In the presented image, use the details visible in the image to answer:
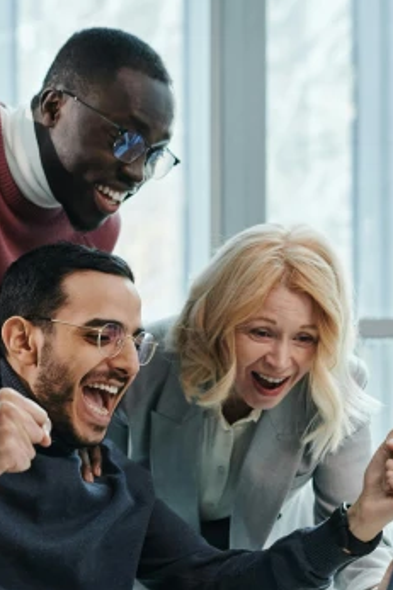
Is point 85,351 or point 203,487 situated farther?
point 203,487

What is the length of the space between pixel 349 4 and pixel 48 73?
1456mm

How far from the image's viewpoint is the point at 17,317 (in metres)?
2.22

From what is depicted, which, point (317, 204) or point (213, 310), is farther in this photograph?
point (317, 204)

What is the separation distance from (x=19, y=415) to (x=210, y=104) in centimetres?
212

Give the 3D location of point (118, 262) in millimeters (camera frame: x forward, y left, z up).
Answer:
(2278, 116, 48)

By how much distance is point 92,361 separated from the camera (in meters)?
2.18

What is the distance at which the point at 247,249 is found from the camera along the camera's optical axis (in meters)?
2.60

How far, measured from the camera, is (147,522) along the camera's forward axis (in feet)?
7.30

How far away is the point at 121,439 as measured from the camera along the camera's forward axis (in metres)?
2.63

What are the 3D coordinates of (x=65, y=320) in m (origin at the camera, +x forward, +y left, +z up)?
(2.19, 0.19, -0.04)

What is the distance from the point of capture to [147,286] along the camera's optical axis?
378cm

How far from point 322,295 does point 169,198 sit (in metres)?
1.30

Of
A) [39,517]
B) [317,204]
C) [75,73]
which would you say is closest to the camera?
[39,517]

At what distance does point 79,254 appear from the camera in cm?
225

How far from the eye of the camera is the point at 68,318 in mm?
2195

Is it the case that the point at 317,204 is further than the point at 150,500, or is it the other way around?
the point at 317,204

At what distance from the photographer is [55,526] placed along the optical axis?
2.09m

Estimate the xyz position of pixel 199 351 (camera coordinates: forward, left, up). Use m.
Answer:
(2.60, -0.01, -0.09)

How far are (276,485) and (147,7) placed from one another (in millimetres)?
1722

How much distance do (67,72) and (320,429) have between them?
72cm

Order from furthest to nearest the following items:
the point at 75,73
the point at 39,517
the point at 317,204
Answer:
the point at 317,204 → the point at 75,73 → the point at 39,517

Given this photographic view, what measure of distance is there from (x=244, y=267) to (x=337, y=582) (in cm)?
54
